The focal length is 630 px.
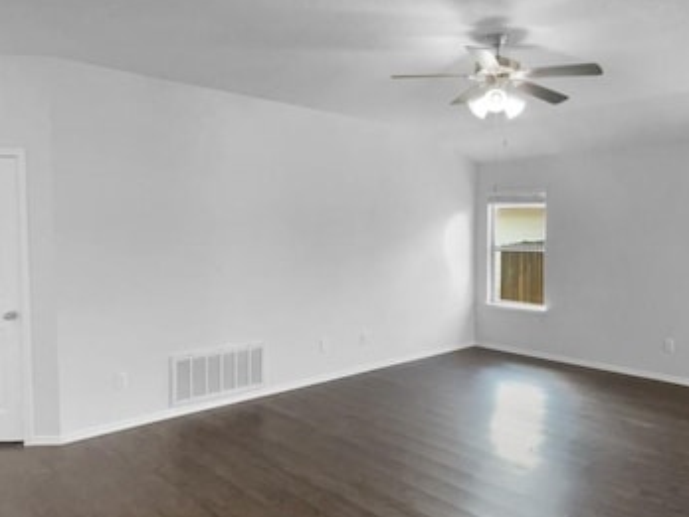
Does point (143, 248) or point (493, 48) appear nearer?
point (493, 48)

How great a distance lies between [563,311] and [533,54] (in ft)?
12.1

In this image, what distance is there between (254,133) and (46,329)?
231cm

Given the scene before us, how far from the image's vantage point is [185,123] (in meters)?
5.41

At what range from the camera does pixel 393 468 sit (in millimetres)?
3853

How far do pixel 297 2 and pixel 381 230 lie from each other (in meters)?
3.63

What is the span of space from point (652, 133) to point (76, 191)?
4.89m

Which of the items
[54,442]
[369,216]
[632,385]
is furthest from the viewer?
[369,216]

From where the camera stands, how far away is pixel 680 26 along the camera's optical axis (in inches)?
134

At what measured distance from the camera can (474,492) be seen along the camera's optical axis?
3.39 meters

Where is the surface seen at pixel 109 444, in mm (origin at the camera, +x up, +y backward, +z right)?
(-1328, -4633, -1616)

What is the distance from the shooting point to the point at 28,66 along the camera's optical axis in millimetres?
4801

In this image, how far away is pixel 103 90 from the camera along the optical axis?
5.02 m

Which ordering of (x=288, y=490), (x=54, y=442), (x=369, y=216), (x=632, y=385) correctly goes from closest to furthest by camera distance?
(x=288, y=490)
(x=54, y=442)
(x=632, y=385)
(x=369, y=216)

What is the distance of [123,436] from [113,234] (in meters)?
1.48

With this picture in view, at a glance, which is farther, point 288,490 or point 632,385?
point 632,385

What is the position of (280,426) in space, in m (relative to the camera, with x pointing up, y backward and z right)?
(-1.31, -4.87, -0.48)

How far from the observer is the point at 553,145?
6721mm

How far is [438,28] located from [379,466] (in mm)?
2623

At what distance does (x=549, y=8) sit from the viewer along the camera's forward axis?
327 centimetres

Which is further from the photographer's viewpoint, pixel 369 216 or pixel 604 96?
pixel 369 216

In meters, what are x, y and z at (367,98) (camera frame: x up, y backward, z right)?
(1.32, -5.54, 0.23)

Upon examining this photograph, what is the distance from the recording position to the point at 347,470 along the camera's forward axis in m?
3.87
